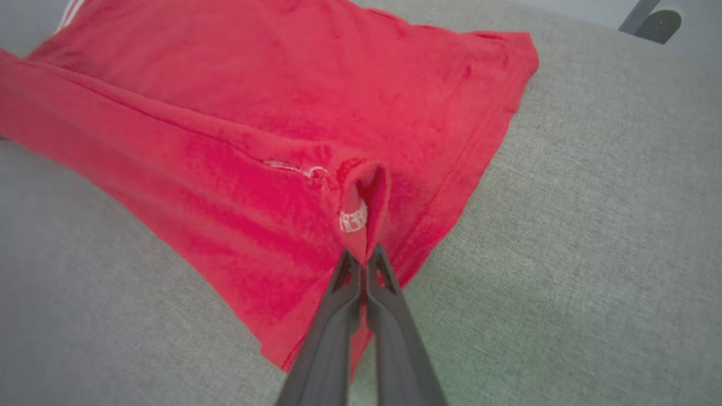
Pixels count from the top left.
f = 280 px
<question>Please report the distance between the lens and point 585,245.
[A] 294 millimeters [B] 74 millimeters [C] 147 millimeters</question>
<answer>C</answer>
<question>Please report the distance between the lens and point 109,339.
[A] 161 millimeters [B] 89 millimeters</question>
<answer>A</answer>
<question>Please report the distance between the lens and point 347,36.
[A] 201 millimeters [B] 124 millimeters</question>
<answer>A</answer>
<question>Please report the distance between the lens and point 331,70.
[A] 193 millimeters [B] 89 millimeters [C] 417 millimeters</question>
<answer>A</answer>
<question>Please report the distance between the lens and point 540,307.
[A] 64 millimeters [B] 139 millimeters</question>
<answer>B</answer>
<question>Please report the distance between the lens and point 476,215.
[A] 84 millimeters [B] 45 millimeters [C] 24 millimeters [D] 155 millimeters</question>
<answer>D</answer>
